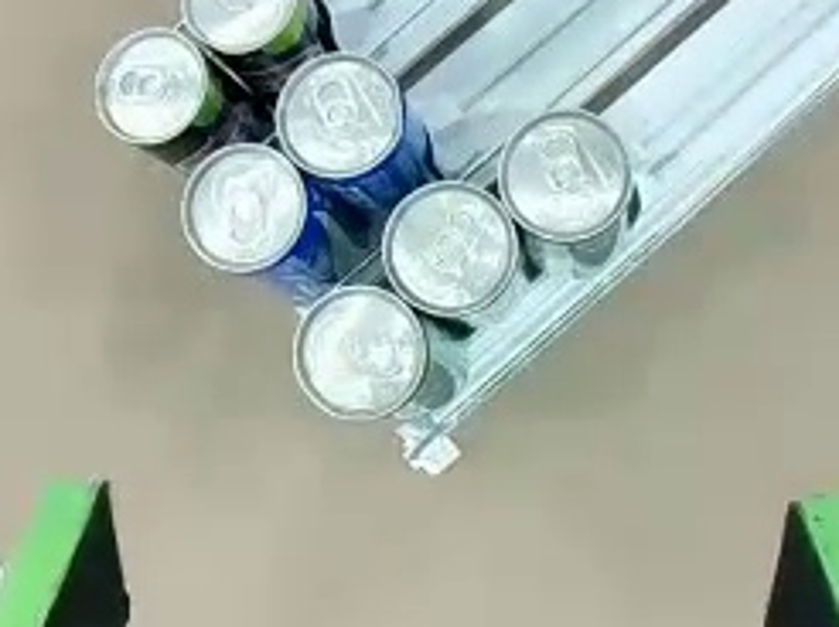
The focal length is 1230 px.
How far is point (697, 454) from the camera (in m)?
0.575
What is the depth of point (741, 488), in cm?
56.8
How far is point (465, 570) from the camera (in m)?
0.582
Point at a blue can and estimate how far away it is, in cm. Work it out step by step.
Position in the image: (250, 216)
Opposite edges: (245, 273), (289, 162)
Size in the image = √((289 - 245)² + (273 - 162)²) = 119 px
Actual size ≈ 4.7 cm
Distance from the camera = focal length × actual size / size in the image = 1230 × 4.7 / 119 = 48.6 cm
